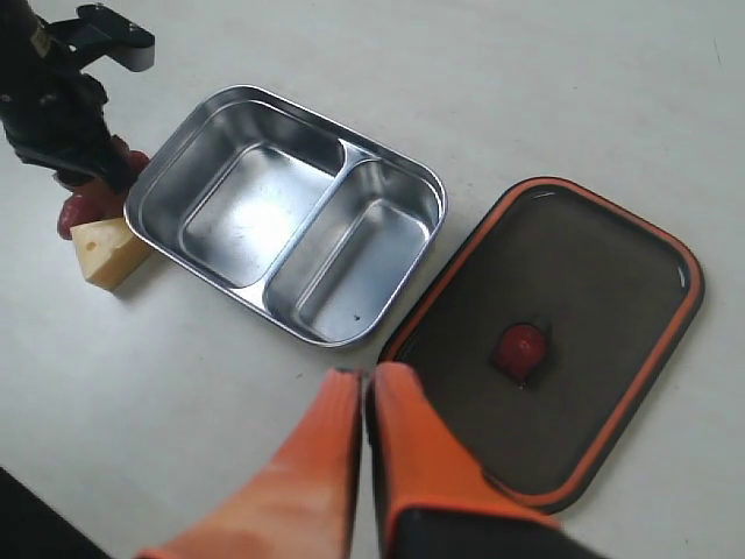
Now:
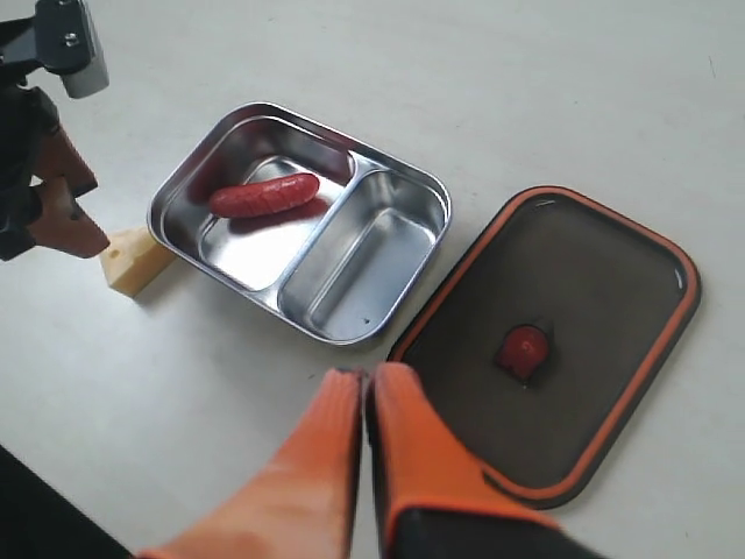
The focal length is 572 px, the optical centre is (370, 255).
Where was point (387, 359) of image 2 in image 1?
[379, 358]
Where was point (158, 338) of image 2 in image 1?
[138, 334]
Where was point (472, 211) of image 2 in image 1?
[467, 202]
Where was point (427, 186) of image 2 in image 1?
[421, 178]
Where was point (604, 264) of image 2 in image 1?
[604, 260]
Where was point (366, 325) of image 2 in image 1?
[356, 322]
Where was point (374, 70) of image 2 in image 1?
[365, 51]
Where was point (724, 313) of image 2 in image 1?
[728, 312]
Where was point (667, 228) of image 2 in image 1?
[670, 222]
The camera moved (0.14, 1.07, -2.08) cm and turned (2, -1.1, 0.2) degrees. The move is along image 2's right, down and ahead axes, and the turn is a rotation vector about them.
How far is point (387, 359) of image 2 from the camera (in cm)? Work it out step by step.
Same point in image 1: (379, 358)
Lens distortion: small
With the camera's turn undone = (379, 358) rotated by (-2, 1.1, -0.2) degrees = (390, 379)
Disparity in y = 379 − 359 = 20 px
Pixels from centre = 379 − 255 = 124 px
Depth = (focal length × move down − pixels from centre × move ahead) / disparity = (572 × 1.07 − 124 × (-2.08)) / 20 = (612.04 − (-257.92)) / 20 = 869.96 / 20 = 43.5 cm
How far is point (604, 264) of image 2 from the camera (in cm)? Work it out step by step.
Same point in image 1: (604, 260)
Lens distortion: small
With the camera's turn undone = (604, 260) rotated by (-2, 1.1, -0.2) degrees = (617, 279)
Disparity in y = 279 − 264 = 15 px
Pixels from centre = 279 − 255 = 24 px
Depth = (focal length × move down − pixels from centre × move ahead) / disparity = (572 × 1.07 − 24 × (-2.08)) / 15 = (612.04 − (-49.92)) / 15 = 661.96 / 15 = 44.1 cm
